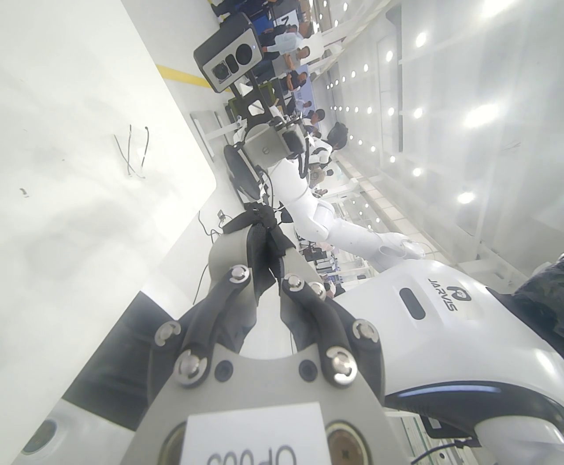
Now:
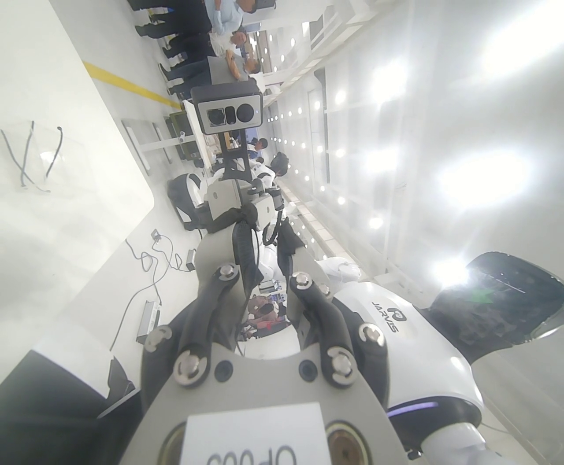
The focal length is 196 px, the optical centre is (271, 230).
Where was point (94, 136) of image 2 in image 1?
[168, 130]
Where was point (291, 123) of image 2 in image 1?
[355, 85]
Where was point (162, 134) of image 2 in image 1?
[223, 121]
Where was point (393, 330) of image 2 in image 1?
[451, 308]
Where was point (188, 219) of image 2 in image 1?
[248, 200]
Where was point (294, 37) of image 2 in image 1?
out of view
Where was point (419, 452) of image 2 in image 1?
[472, 437]
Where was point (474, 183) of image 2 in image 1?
out of view
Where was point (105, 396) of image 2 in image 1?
hidden
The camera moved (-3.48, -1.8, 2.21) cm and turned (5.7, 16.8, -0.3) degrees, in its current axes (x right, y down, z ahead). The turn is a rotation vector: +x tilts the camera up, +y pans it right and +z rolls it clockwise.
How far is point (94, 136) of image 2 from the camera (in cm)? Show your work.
Match in image 1: (168, 130)
Lens distortion: small
With the camera's turn undone = (168, 130) rotated by (-5.7, -16.8, 0.3) degrees = (88, 133)
Parallax in x = 88 - 94 = -6 px, too small to triangulate
Depth ≈ 45.9 cm
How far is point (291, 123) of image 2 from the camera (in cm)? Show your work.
Match in image 1: (355, 85)
Lens distortion: small
With the camera's turn undone = (355, 85) rotated by (-5.7, -16.8, 0.3) degrees = (291, 122)
Parallax in y = 122 - 123 = -1 px, too small to triangulate
Depth ≈ 676.0 cm
